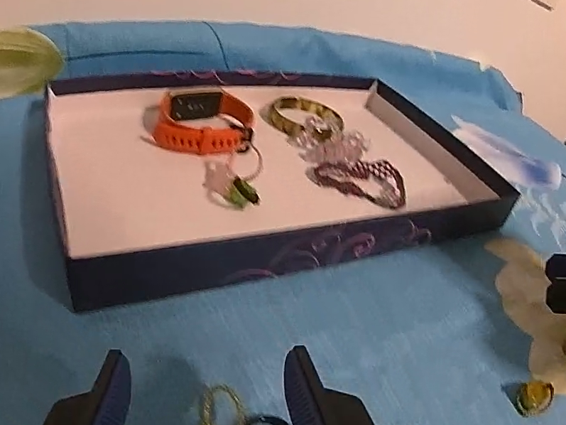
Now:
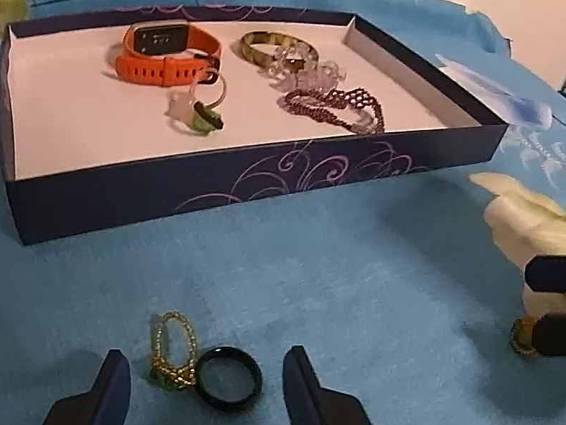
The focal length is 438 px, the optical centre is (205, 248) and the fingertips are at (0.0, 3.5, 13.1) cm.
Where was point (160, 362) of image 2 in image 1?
out of view
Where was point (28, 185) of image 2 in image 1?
[86, 263]
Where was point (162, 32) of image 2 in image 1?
[197, 98]
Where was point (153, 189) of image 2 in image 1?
[198, 266]
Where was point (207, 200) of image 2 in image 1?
[246, 275]
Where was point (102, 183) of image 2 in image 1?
[152, 260]
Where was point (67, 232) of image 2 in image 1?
[117, 302]
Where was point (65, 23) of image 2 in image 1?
[103, 83]
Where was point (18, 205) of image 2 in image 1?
[75, 281]
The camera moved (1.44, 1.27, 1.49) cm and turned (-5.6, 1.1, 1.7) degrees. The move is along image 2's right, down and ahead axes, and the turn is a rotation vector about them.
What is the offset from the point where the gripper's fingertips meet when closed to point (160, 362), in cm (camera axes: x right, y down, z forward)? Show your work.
Same point in image 1: out of view, so can't triangulate
Estimated depth ≈ 13.3 cm
Right of the camera = (x − centre x) × depth ÷ focal length = (160 − 205) × 13.3 ÷ 438 = -1.4 cm
Down from the camera = (y − centre y) × depth ÷ focal length = (362 − 248) × 13.3 ÷ 438 = 3.5 cm
Offset = (right, down, depth) − fingertips = (-1.4, 3.5, 13.3) − (0.0, 3.5, 13.1) = (-1.4, 0.0, 0.2) cm
Between the fingers? yes
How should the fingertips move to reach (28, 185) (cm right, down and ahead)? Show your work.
Same point in image 1: (86, 263)
Lens distortion: too large to triangulate
Estimated depth ≈ 14.1 cm
Right of the camera ≈ -6.1 cm
Down from the camera ≈ -2.2 cm
Offset = (right, down, depth) − fingertips = (-6.1, -2.2, 14.1) − (0.0, 3.5, 13.1) = (-6.1, -5.7, 1.0) cm
Between the fingers? no
